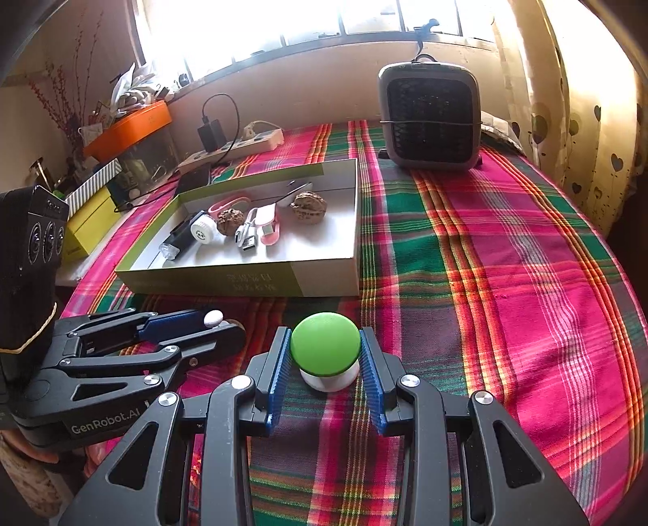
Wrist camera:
Query: hey which is further back, the spot at column 398, row 83 or the spot at column 356, row 265
(a) the spot at column 356, row 265
(b) the spot at column 398, row 83
Result: b
Query: How far do you reckon the spot at column 460, row 397 is from the plaid cloth at pixel column 506, row 283?
(a) 11 cm
(b) 21 cm
Result: a
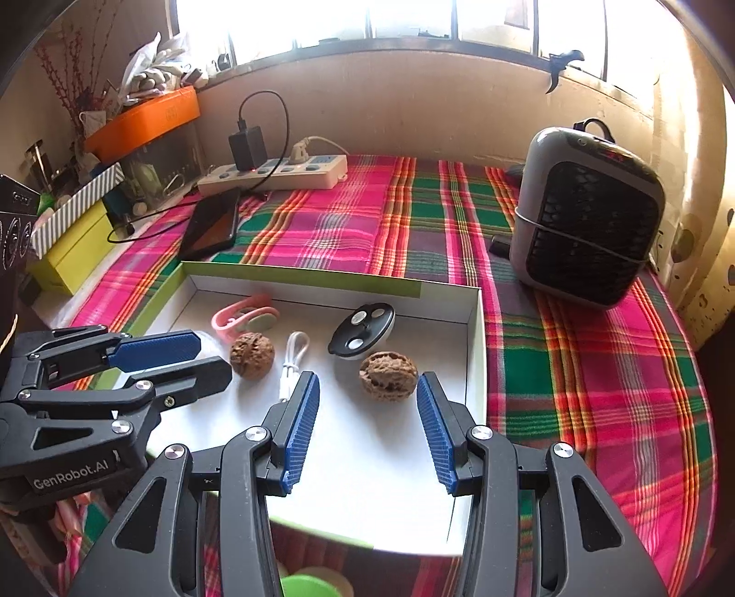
Query: hey which is further back, the spot at column 421, row 337 or the spot at column 285, row 155
(a) the spot at column 421, row 337
(b) the spot at column 285, row 155
Result: b
Query: How far do you reckon the spot at column 443, row 208 is from the plaid cloth at pixel column 574, row 368?
(a) 22 cm
(b) 11 cm
Result: a
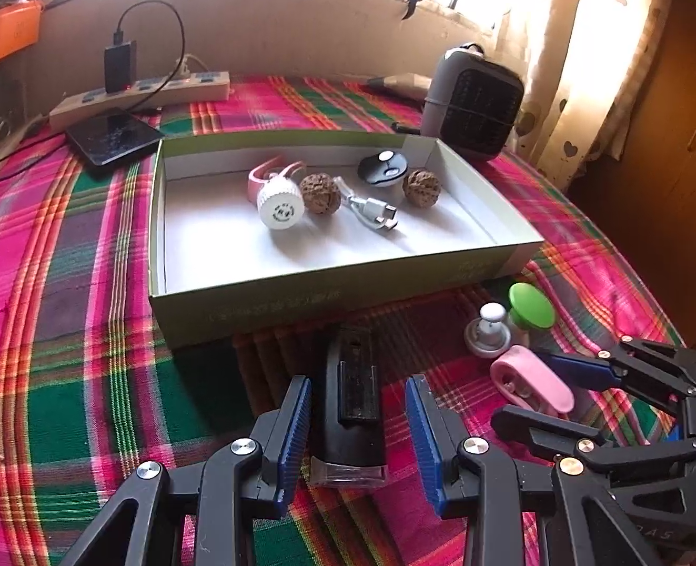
Query: hey which is further back, the shallow green box at pixel column 306, row 296 or the dark phone at pixel column 114, row 137
(a) the shallow green box
(b) the dark phone
Result: b
Query: How far do you reckon the spot at column 512, row 318 is from the spot at column 626, row 319?
(a) 12 cm
(b) 20 cm
Result: b
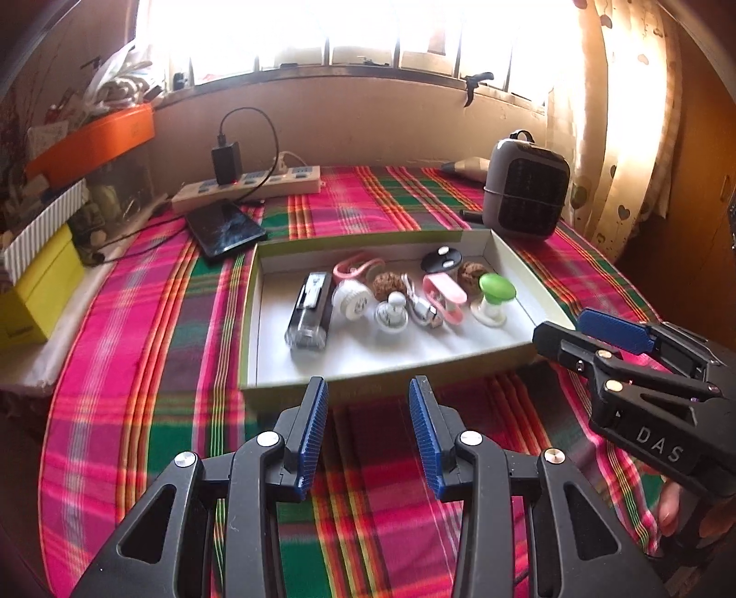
Query: hey which is further back, the grey heater at pixel column 525, row 191 or the pink clip at pixel column 444, row 295
(a) the grey heater
(b) the pink clip
Result: a
Query: How far do you reckon the spot at column 355, row 159 is from the grey heater at pixel column 525, row 191?
(a) 37 cm
(b) 58 cm
Result: a
